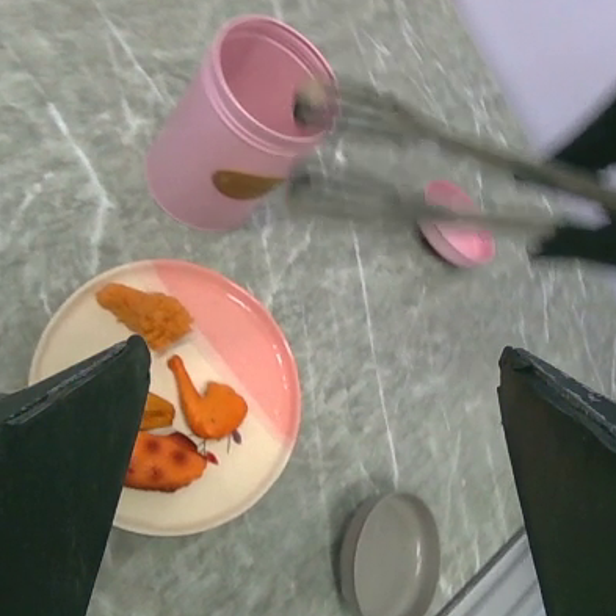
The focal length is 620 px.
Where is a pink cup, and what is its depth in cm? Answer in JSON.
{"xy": [231, 140], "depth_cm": 43.6}
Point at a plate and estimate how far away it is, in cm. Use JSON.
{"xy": [239, 347], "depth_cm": 51.3}
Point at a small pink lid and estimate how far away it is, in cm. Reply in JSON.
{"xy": [467, 248], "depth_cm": 71.9}
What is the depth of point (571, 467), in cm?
10.1
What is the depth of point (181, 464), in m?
0.43
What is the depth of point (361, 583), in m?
0.49
